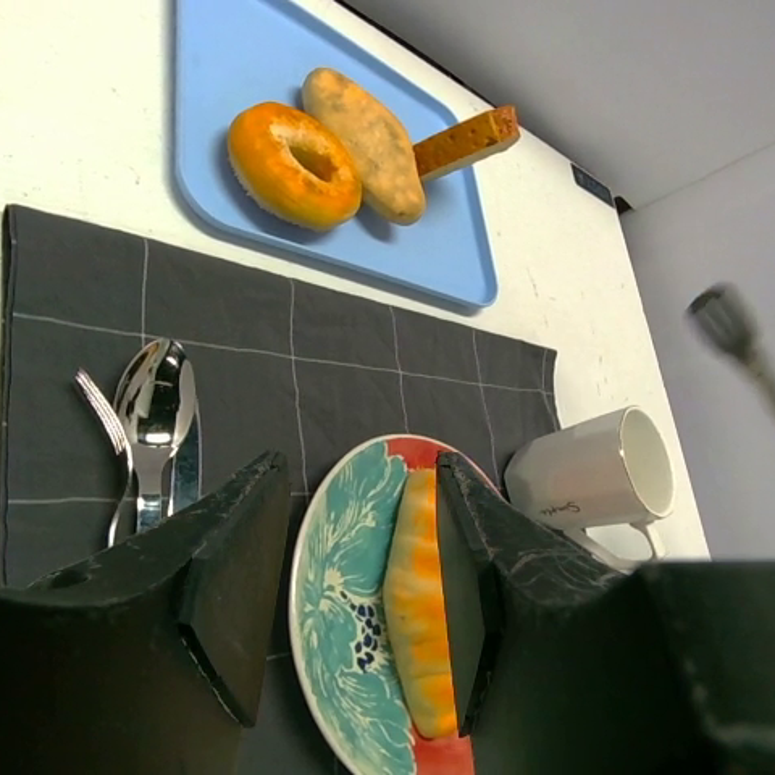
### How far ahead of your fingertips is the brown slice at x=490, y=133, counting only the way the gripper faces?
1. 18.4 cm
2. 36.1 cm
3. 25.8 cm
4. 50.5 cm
2.

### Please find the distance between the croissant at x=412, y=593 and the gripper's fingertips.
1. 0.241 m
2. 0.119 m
1.

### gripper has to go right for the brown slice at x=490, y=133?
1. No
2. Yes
2.

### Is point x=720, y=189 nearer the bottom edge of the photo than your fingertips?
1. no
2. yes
1.

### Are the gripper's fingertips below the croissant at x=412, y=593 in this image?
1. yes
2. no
2.

